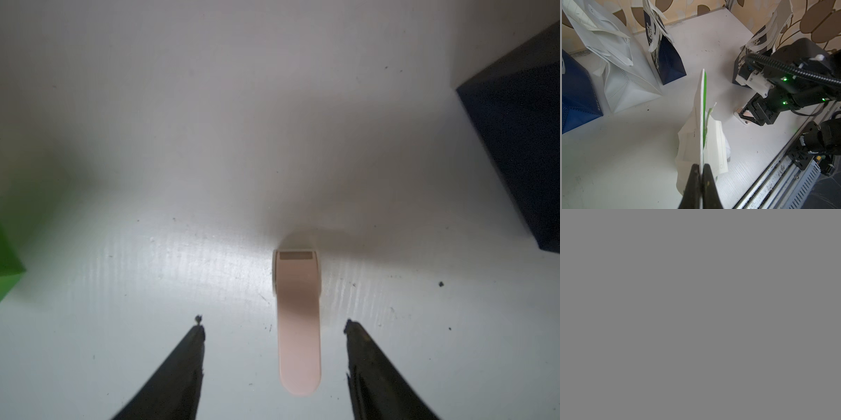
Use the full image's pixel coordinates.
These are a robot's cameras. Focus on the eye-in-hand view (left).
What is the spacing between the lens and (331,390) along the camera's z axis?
0.567 ft

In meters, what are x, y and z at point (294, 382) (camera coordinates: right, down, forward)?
(0.007, 0.083, 0.124)

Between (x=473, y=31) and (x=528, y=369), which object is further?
(x=528, y=369)

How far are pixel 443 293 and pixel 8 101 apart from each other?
302 mm

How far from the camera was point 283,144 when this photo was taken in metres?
0.143

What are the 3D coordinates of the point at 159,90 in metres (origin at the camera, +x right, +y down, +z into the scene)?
(-0.073, -0.068, 0.139)

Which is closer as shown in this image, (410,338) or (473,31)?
(473,31)

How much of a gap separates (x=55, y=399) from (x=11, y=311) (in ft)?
0.238

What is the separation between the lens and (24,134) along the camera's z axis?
14.6 cm

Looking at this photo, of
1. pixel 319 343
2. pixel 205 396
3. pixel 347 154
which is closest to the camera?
pixel 319 343

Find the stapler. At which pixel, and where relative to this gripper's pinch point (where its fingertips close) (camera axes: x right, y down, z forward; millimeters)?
(298,327), offset (12, 7, 26)

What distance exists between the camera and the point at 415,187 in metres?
0.146

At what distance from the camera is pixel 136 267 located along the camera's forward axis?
15.9cm

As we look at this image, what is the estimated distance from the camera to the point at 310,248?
155 mm

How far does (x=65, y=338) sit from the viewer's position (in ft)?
0.561

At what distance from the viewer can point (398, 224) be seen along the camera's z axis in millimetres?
150

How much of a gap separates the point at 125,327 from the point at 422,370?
0.692ft

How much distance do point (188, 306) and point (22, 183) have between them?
0.445ft
